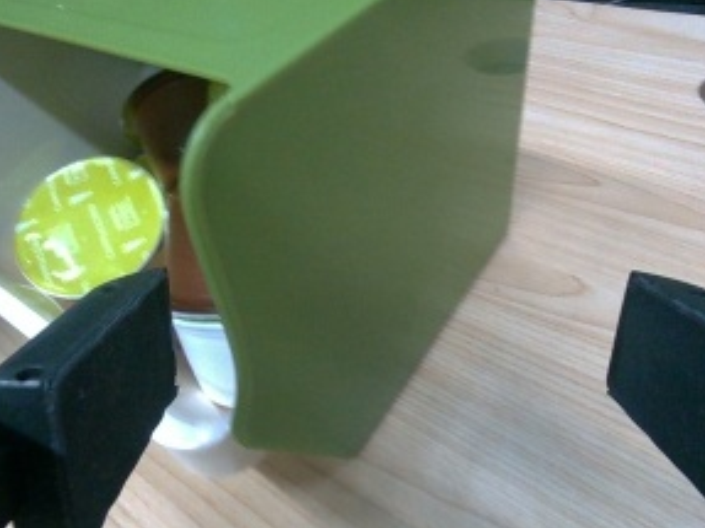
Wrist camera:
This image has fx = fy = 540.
Quick check: how far is the surface at 686,453 from the yellow-green lid near 92,227?
About 17.3 centimeters.
Quick check: how far is the surface at 436,433 from the surface at 521,499?
About 3.1 centimeters.
Quick check: how far is the surface at 649,67 from the surface at 625,394?
About 27.9 centimeters.
Quick check: how far is the surface at 128,18 from the surface at 367,165?
About 5.7 centimeters.
Measure how much further back the yellow-green lid near 92,227 is relative to the surface at 128,18.
About 7.0 centimeters.
What's the distance from my viewpoint to the surface at 521,499?
About 15.4 centimeters.
In terms of distance to the camera, which is greater: the surface at 436,433 or the surface at 686,453?
The surface at 436,433.
What depth does the camera see the surface at 649,67 at?
About 30.4 centimeters.
